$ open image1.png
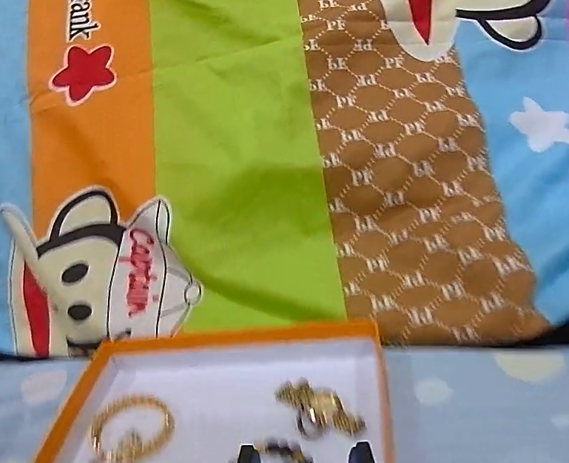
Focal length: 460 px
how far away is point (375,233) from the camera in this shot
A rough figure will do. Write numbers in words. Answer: three hundred seventy-seven millimetres
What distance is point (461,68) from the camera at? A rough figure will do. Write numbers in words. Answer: three hundred ninety-one millimetres
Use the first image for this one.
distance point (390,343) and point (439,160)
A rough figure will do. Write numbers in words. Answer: one hundred fifty-eight millimetres
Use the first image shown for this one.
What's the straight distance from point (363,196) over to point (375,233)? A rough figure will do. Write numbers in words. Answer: thirty-two millimetres
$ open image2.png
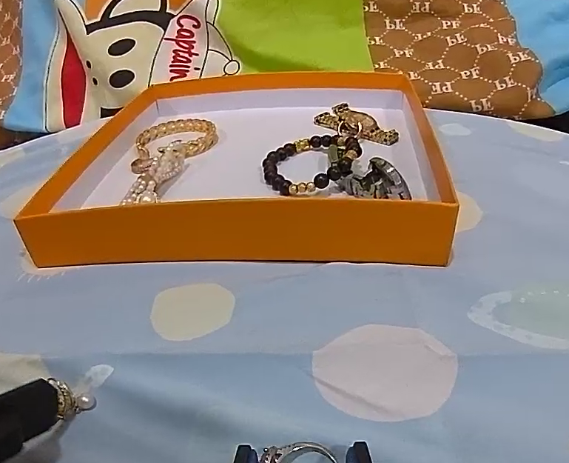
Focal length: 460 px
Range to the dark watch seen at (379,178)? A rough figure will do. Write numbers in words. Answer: two hundred thirty-two millimetres
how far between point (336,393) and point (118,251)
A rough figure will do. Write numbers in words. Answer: one hundred twenty-four millimetres
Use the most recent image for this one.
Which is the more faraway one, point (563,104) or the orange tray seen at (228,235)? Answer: point (563,104)
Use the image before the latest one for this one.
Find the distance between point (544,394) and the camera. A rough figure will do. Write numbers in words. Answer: two hundred thirty-nine millimetres
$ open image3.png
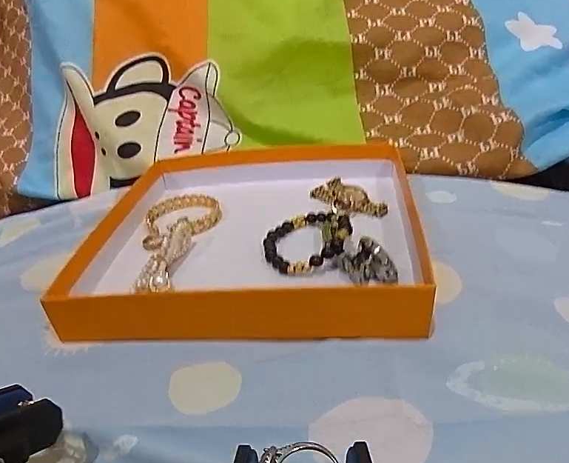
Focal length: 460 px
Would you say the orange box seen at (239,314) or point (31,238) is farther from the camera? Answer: point (31,238)
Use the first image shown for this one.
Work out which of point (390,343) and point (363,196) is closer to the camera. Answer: point (390,343)
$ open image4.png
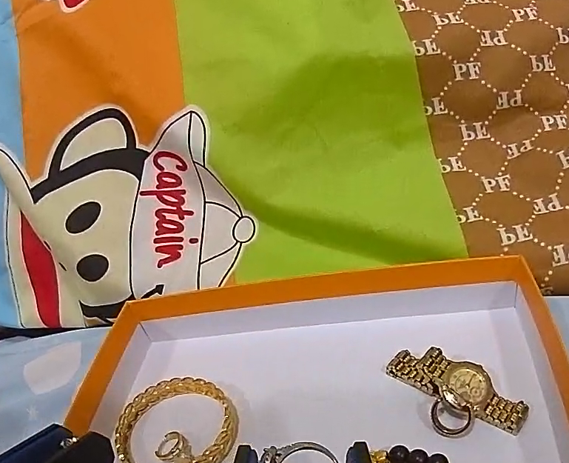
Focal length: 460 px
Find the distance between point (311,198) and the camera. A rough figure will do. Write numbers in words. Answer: two hundred eighty millimetres
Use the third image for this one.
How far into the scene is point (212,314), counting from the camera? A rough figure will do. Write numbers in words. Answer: two hundred fifteen millimetres
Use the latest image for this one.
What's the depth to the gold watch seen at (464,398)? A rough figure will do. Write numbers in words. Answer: one hundred sixty millimetres
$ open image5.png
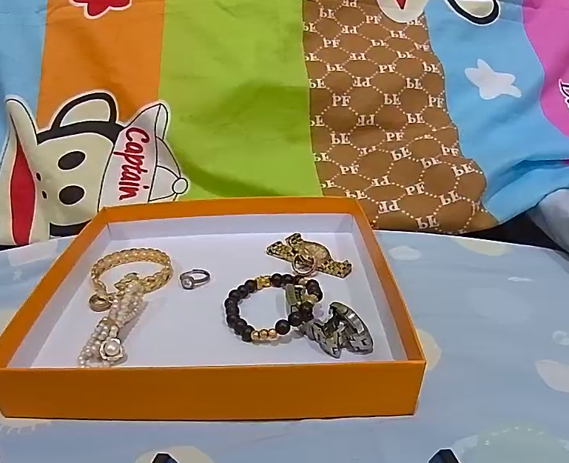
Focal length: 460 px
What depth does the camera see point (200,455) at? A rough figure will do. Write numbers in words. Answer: one hundred sixty-nine millimetres
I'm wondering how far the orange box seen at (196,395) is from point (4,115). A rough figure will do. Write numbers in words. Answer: four hundred twenty-seven millimetres
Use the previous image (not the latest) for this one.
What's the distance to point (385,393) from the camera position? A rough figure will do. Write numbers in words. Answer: one hundred eighty millimetres
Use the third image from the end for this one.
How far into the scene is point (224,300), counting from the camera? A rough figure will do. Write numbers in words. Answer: two hundred ten millimetres
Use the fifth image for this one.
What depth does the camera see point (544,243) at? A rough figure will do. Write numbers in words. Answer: three hundred eighty-seven millimetres
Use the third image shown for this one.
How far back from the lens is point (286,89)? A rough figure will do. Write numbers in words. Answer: four hundred fifty-five millimetres
